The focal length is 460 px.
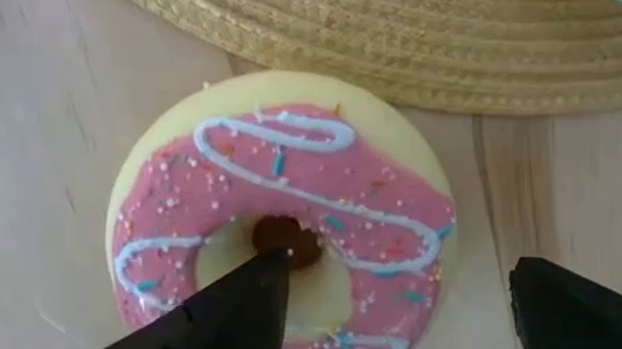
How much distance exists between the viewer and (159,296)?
0.102m

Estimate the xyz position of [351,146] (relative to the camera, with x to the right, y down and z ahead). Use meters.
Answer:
(0.008, -0.006, 0.094)

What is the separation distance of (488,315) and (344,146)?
77 mm

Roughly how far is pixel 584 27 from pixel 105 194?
0.437ft

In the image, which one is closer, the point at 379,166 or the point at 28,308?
the point at 379,166

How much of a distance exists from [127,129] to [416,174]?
7.6 cm

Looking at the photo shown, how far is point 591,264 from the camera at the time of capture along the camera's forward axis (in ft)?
0.414

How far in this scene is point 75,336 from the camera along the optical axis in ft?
0.451

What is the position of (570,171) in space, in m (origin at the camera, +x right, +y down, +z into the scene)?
(0.073, -0.001, 0.121)

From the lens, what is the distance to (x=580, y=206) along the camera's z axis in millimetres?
123

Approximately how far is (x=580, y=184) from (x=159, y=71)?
0.387ft

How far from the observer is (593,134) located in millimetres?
119

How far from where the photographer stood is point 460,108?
4.64 inches

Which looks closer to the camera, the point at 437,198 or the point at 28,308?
the point at 437,198

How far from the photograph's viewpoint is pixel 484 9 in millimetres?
113

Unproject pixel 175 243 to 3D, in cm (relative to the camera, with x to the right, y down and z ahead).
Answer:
(-2.8, 1.5, 10.0)

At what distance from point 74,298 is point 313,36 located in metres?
0.099

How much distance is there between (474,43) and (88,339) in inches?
5.34

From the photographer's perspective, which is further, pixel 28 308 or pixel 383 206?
pixel 28 308

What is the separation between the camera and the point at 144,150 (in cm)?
10.2

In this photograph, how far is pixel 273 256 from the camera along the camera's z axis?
0.100 meters
